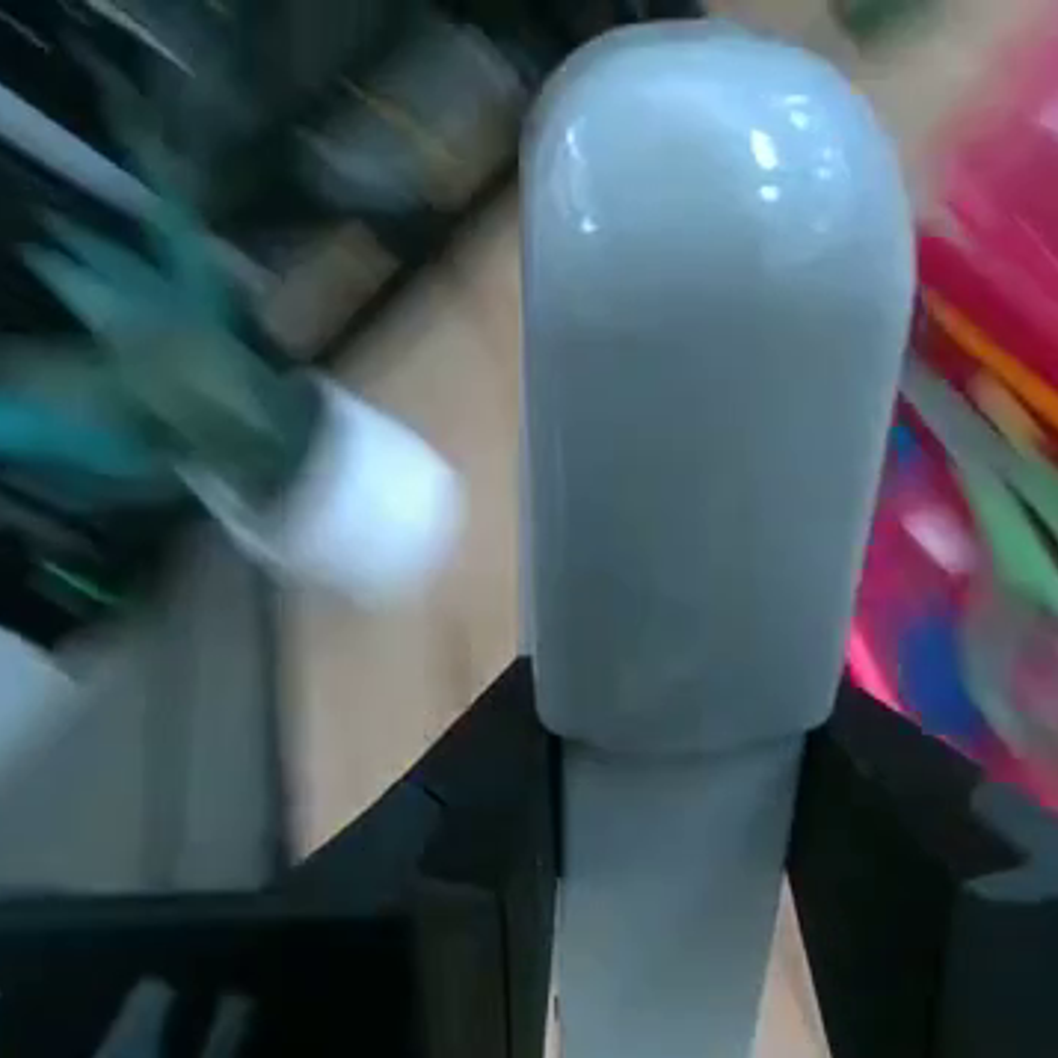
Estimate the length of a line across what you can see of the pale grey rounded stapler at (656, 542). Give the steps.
Physical size: about 2.7 cm
Edge pixels: (523, 542), (866, 542)
Size in pixels = 866 - 523 = 343 px
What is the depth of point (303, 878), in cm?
6.1
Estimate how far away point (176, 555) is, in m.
0.708
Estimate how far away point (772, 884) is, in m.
0.095
